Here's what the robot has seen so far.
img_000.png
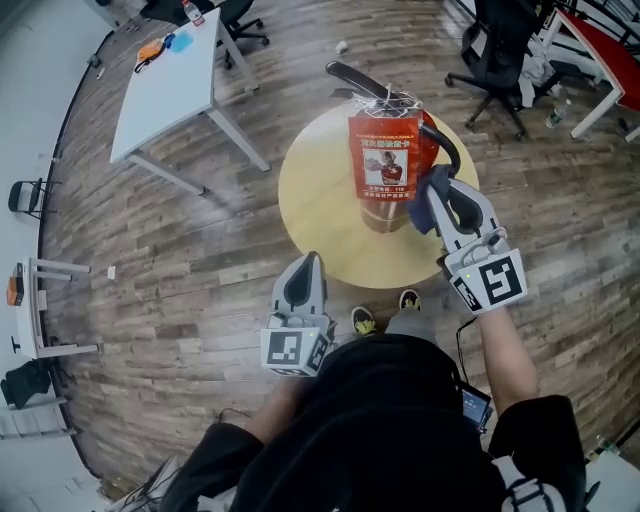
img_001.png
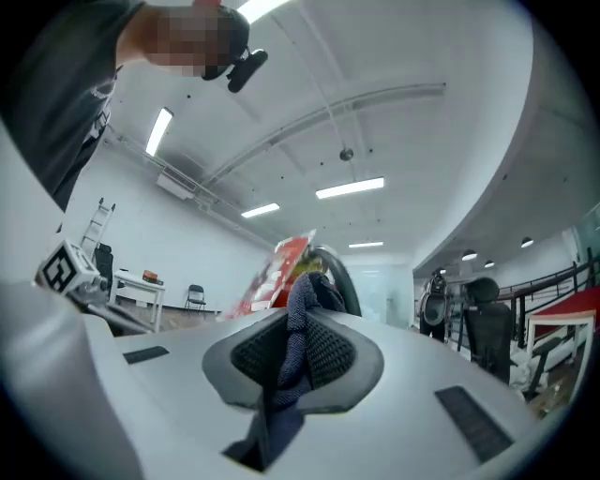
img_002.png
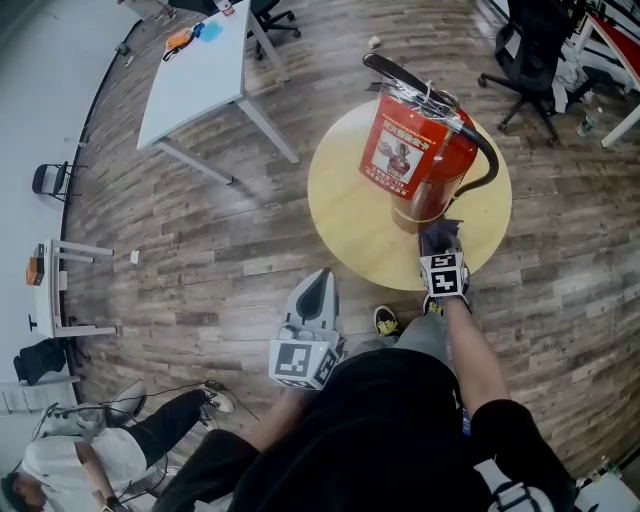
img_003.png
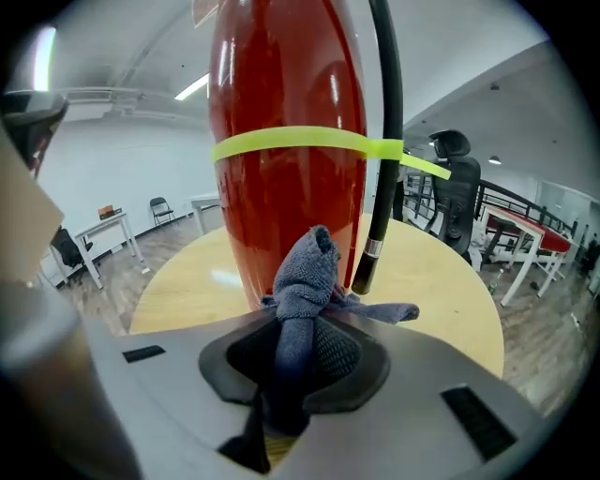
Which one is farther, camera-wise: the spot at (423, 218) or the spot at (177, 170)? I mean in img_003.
The spot at (177, 170)
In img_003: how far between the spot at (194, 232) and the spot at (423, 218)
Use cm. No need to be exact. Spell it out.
Four hundred forty-four centimetres
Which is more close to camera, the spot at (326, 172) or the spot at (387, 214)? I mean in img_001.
The spot at (326, 172)
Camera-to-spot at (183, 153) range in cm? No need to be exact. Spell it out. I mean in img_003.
Three hundred ten centimetres
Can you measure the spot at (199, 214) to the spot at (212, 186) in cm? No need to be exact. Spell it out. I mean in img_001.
Ninety-six centimetres
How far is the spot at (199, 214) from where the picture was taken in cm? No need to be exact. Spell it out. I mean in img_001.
Three hundred seventy-five centimetres
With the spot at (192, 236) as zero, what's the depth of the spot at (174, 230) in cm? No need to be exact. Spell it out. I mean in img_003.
Forty-three centimetres
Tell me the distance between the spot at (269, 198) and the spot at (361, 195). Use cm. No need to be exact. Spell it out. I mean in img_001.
Two hundred seventy-three centimetres
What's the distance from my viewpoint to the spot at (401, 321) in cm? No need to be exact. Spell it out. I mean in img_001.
Three hundred ninety-two centimetres
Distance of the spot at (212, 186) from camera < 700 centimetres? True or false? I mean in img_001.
True
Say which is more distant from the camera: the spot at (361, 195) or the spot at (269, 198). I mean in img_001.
The spot at (269, 198)
